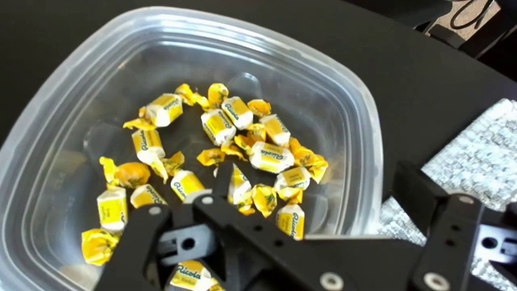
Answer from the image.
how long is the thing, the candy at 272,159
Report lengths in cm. 3cm
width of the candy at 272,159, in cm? 2cm
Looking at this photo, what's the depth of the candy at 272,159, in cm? 19cm
